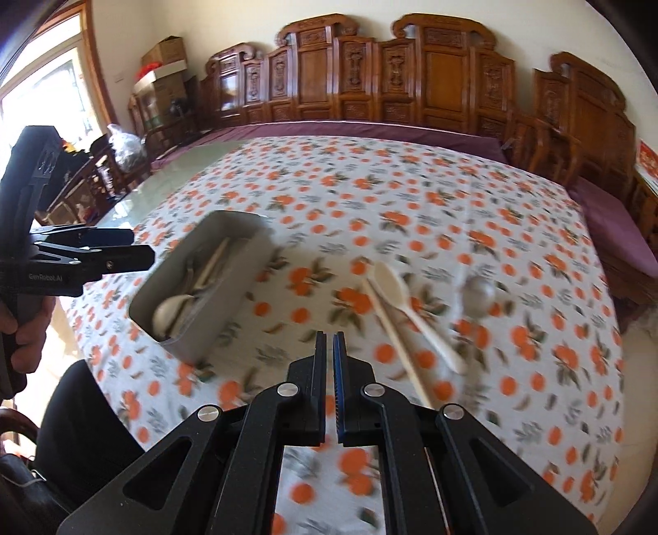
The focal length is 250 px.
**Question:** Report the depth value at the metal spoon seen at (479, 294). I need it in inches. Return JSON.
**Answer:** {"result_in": 10.2}

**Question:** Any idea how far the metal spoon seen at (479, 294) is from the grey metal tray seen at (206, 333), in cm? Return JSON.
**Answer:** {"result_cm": 31.3}

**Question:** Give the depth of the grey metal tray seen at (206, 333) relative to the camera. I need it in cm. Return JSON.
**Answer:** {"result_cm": 24.8}

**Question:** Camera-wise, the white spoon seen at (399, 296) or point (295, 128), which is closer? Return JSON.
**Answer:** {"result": "white spoon seen at (399, 296)"}

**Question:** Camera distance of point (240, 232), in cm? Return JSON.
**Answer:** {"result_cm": 37.2}

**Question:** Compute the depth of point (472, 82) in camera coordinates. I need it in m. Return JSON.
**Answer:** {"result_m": 0.765}

